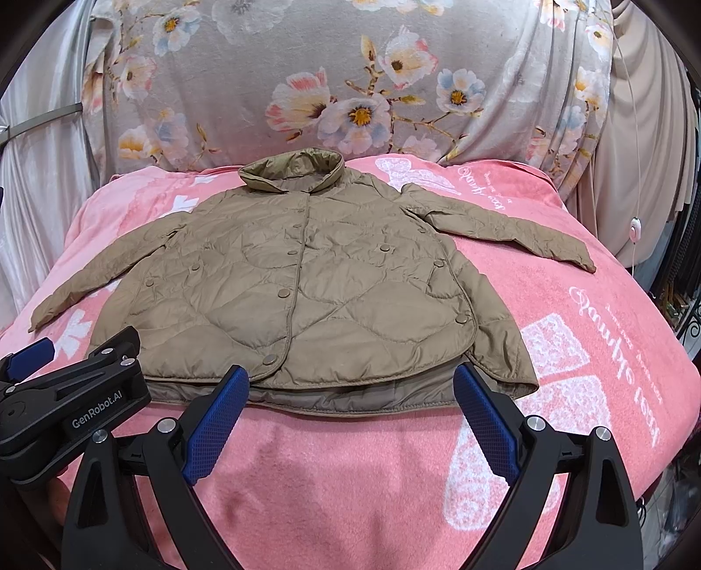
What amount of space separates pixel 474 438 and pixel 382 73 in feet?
2.658

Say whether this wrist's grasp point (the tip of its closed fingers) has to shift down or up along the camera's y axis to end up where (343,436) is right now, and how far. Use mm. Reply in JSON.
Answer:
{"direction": "down", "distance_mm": 78}

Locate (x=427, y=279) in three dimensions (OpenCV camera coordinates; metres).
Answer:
(0.090, -0.017, 0.315)

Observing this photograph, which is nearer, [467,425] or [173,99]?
[467,425]

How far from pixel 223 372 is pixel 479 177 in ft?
2.801

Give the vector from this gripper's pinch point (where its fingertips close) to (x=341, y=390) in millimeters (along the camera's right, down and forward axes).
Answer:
(-10, 41, 82)

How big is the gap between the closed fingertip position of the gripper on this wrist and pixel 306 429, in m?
0.111

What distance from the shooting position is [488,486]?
15.7 cm

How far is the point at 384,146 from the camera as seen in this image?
0.757 meters

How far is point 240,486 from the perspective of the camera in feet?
0.521

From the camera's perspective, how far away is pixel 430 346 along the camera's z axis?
22.9cm

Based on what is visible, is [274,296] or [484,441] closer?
[484,441]

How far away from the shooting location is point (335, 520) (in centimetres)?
14.5

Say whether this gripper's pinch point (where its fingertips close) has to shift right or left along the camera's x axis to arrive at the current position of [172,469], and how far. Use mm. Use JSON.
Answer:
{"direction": "left", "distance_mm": 48}

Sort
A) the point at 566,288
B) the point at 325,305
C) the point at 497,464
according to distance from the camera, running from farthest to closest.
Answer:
1. the point at 566,288
2. the point at 325,305
3. the point at 497,464

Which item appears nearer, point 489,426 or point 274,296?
point 489,426

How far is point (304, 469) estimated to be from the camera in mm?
176

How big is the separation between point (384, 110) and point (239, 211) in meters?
0.515

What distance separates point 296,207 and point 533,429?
1.648 ft

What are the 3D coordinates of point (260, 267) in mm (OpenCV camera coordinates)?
(-111, -32, 314)

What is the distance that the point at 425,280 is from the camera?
12.39 inches

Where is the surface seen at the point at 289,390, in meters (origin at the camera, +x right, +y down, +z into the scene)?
(-0.050, 0.076, 0.202)

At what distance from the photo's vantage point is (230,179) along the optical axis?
676 mm

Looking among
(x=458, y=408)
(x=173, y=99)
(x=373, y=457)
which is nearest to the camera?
(x=373, y=457)

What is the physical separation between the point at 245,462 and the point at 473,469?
185mm

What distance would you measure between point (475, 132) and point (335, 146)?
444mm

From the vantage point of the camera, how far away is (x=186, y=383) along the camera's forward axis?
193 millimetres
